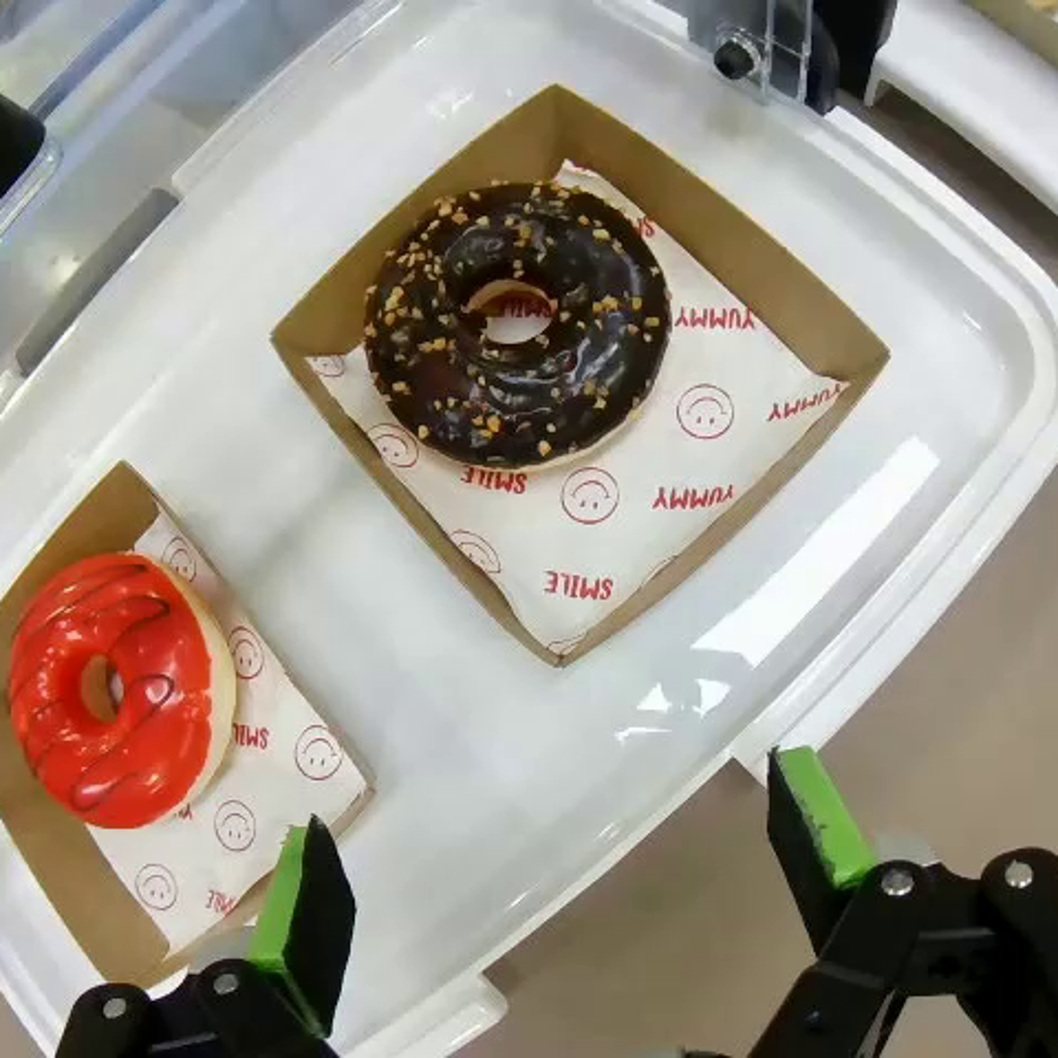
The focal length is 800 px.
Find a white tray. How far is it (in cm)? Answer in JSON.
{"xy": [521, 770], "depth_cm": 22.6}
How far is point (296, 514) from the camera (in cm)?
25.2
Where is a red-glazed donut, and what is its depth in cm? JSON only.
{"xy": [128, 770], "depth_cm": 22.5}
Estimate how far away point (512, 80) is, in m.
0.273
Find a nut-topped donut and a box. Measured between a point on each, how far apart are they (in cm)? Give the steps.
Nut-topped donut: pixel (492, 402), depth ≈ 23.0 cm
Box: pixel (554, 131), depth ≈ 25.4 cm
Gap in the image plane ≈ 10.7 cm
Depth gap = 25.4 - 23.0 = 2.4 cm
Total distance = √(gap in the image plane² + depth gap²) = √(10.7² + 2.4²) = 11.0 cm
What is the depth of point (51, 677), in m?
0.236
